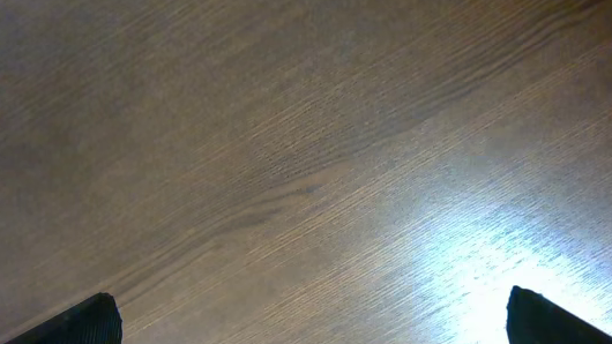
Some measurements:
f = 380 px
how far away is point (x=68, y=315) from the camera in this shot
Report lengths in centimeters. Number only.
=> 8
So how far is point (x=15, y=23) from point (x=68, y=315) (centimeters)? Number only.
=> 34
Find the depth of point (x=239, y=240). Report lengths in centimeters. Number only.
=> 32
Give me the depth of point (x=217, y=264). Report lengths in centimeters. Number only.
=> 32
